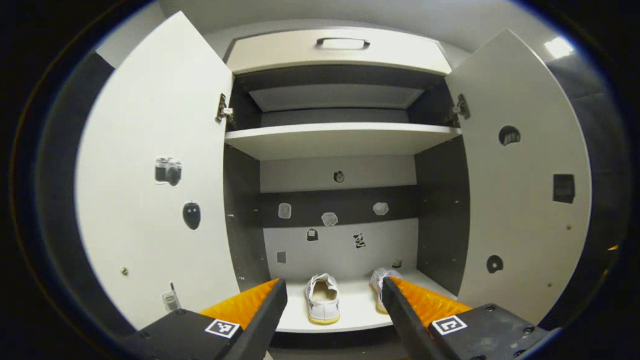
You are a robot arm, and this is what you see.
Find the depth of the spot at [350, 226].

Around 56.7 centimetres.

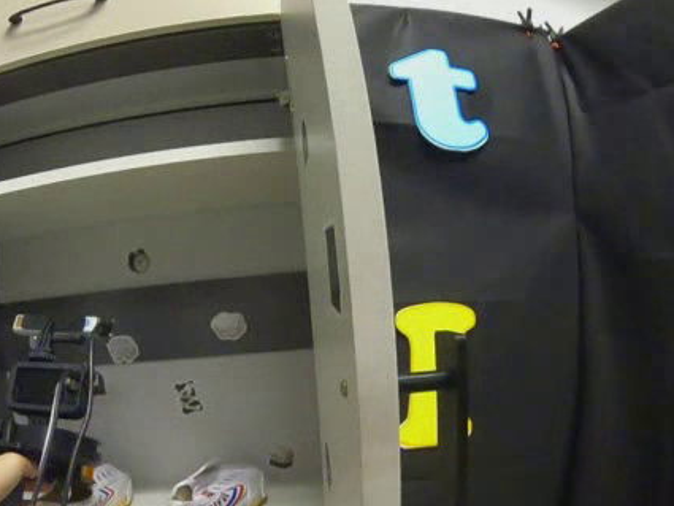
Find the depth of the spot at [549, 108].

Around 106.3 centimetres.

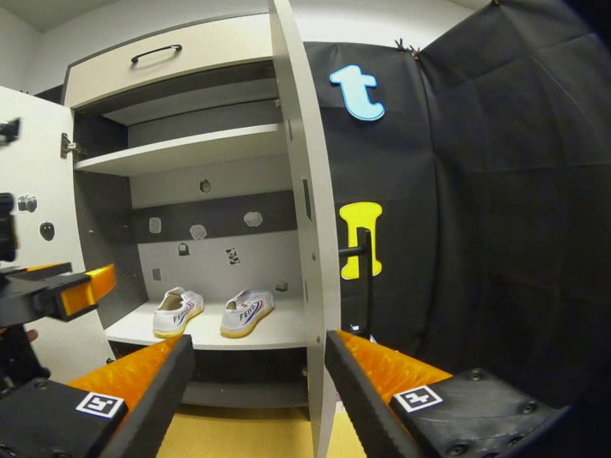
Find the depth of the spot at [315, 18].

Around 93.0 centimetres.

